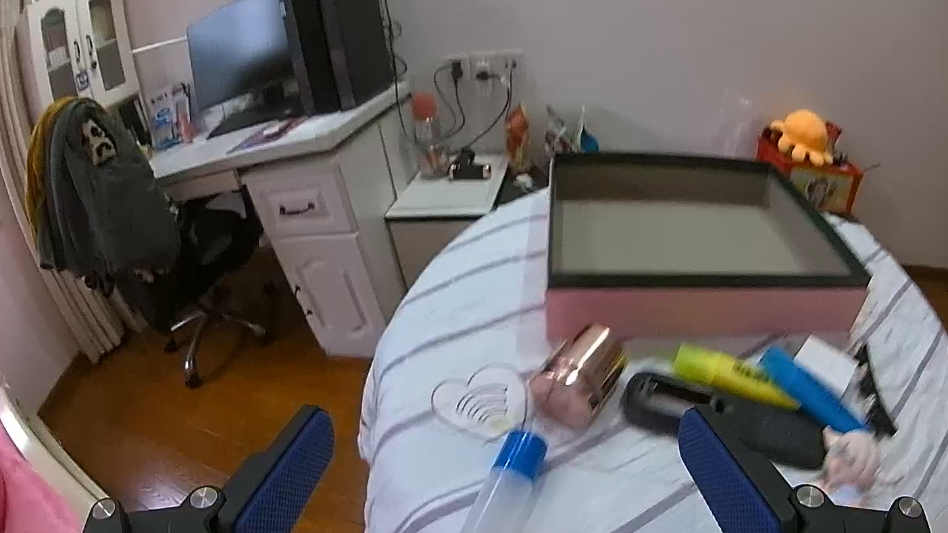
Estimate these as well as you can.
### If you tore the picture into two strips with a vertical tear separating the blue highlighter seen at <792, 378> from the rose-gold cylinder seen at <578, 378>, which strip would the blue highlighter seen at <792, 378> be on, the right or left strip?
right

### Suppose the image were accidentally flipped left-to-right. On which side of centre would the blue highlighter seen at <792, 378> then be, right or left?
left

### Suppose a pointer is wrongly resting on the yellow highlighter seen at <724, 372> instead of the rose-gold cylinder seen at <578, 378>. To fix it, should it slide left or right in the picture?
left

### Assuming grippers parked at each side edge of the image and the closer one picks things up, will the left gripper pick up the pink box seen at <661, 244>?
no

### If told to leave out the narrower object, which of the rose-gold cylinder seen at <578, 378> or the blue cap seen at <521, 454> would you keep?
the rose-gold cylinder

